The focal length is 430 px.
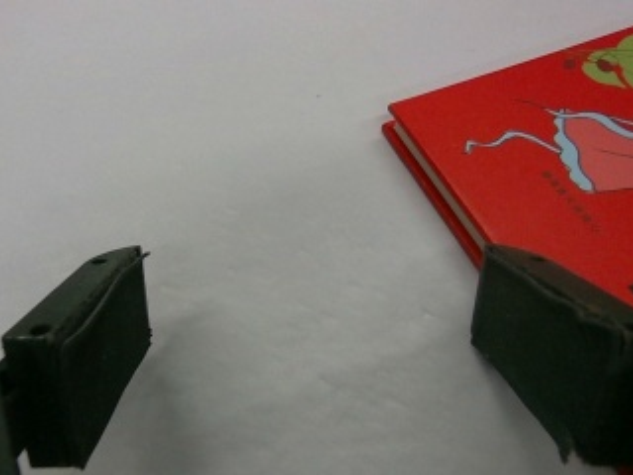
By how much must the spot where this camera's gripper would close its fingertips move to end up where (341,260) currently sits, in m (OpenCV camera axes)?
(0.007, -0.001, 0.002)

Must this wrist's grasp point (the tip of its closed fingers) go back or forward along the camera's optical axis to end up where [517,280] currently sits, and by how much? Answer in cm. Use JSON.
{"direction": "back", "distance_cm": 3.5}

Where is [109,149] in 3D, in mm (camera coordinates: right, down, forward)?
(-69, -29, 138)

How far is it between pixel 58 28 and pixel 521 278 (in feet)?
0.66

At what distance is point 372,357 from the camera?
0.10m

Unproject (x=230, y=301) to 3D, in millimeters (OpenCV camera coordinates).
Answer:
(-23, 17, 110)

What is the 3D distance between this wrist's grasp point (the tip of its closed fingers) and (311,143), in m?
0.04

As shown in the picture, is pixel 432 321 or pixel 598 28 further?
pixel 598 28

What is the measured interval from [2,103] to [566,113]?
0.621ft

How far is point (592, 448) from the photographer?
6.7 cm

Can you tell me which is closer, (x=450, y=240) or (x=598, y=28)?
(x=450, y=240)

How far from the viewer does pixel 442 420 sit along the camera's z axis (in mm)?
96

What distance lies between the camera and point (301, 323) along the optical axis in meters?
0.11

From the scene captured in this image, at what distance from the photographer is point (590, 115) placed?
0.13 metres

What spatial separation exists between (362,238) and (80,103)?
0.12 m

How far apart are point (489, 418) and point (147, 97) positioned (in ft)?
0.47

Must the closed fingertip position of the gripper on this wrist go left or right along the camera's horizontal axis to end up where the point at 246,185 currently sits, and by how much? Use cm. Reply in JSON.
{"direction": "left", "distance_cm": 2.1}

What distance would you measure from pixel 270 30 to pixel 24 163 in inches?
4.08

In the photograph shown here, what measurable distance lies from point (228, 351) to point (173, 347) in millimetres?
14

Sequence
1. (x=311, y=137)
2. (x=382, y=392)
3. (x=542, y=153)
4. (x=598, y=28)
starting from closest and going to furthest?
(x=382, y=392)
(x=542, y=153)
(x=311, y=137)
(x=598, y=28)

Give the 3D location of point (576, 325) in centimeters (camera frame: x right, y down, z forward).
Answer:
(3.9, 1.3, 6.8)

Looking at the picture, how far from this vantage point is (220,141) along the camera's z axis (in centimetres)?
13.9

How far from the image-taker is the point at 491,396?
99mm

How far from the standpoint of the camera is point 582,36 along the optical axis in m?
0.16

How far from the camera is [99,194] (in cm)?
12.8

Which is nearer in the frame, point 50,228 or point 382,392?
point 382,392

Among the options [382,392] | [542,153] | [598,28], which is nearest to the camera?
[382,392]
